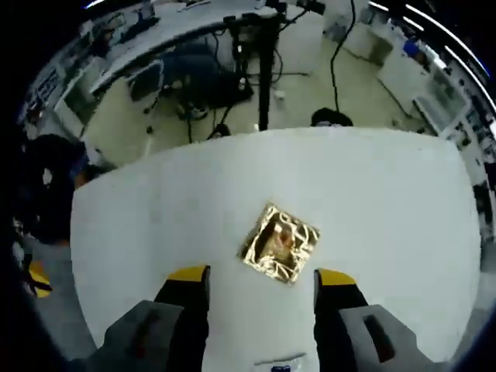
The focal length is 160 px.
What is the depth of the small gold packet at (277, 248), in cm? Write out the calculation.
Real span ≈ 6.2 cm
Edges: (263, 273), (295, 217)
Span in pixels = √((295 − 263)² + (273 − 217)²) = 64 px
Depth = focal length × real span ÷ span in pixels = 160 × 6.2 ÷ 64 = 15.5 cm
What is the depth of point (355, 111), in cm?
114.6
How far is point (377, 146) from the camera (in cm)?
18.7
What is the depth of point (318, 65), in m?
1.319
